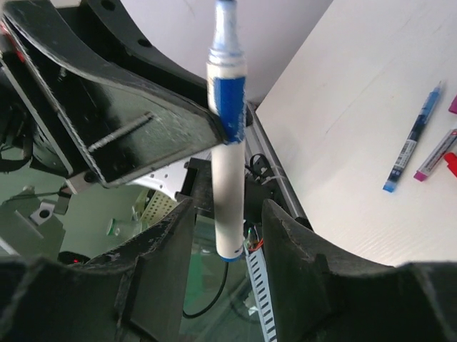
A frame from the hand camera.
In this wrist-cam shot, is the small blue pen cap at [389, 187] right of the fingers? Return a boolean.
True
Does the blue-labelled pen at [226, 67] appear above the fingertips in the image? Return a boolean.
True
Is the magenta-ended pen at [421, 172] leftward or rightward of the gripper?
Right
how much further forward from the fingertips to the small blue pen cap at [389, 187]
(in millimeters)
87 millimeters
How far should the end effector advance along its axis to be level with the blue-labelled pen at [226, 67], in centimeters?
0.8 centimeters
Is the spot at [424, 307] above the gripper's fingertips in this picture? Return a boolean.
False
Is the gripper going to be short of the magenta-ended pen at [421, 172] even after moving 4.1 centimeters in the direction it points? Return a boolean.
True
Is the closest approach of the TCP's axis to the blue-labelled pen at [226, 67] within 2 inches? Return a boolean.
False
